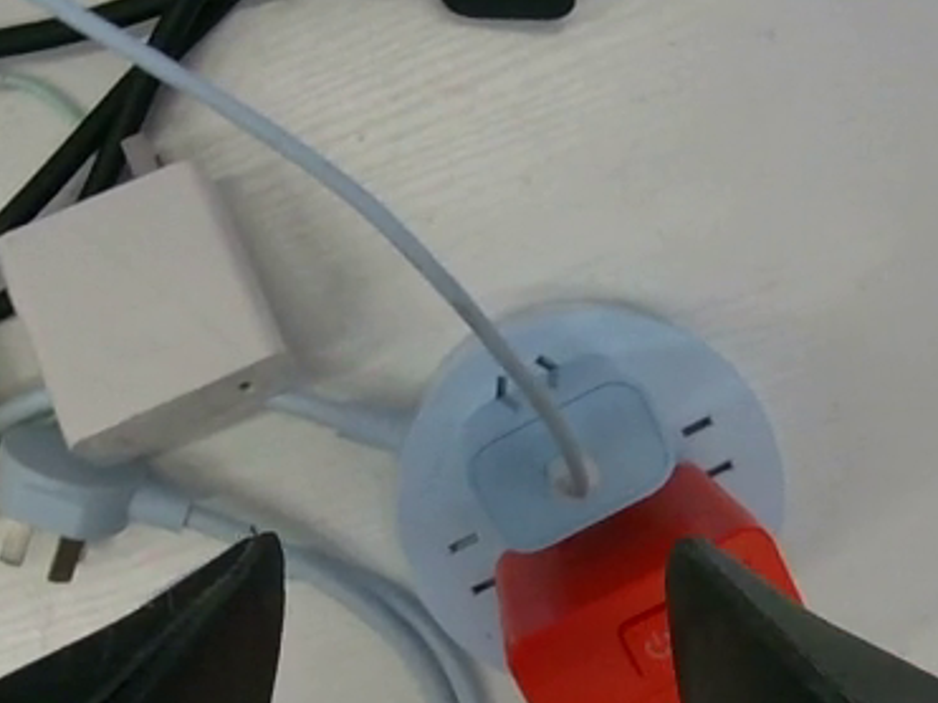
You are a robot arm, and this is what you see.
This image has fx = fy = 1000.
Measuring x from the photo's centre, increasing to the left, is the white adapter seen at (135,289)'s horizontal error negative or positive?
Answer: positive
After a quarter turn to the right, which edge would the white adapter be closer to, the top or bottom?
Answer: top
